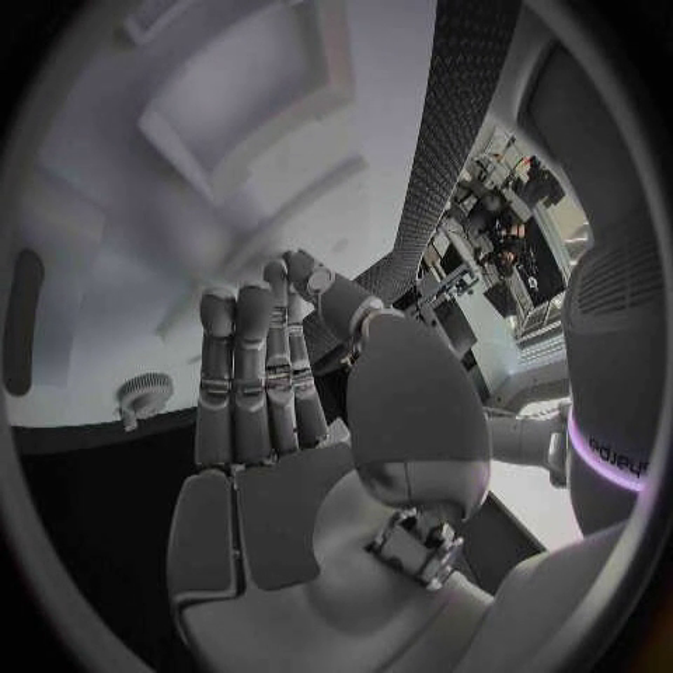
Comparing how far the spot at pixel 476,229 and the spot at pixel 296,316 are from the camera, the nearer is the spot at pixel 296,316.
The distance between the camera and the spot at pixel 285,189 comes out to 0.09 meters.
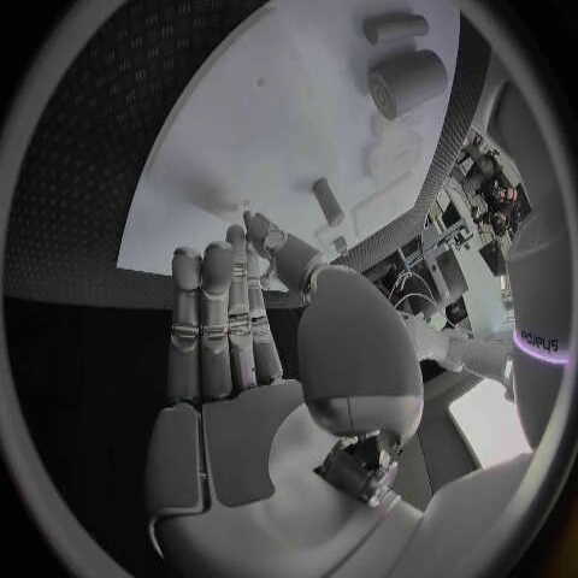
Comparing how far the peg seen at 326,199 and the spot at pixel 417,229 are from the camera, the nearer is the peg seen at 326,199.
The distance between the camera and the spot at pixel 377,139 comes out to 0.12 meters.
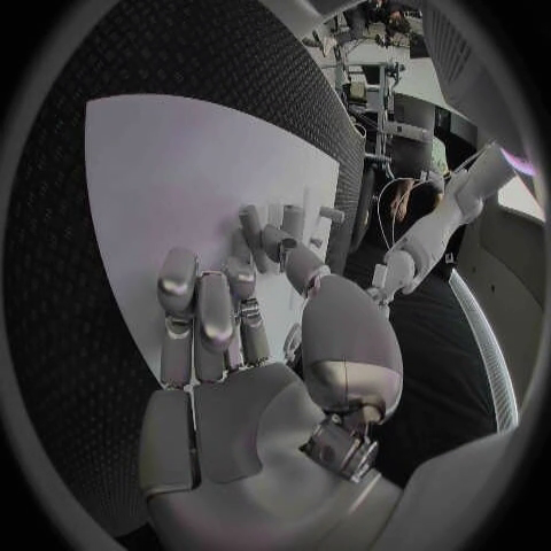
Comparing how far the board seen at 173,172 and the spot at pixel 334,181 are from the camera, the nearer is the board seen at 173,172.
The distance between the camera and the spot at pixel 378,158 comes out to 0.84 meters.
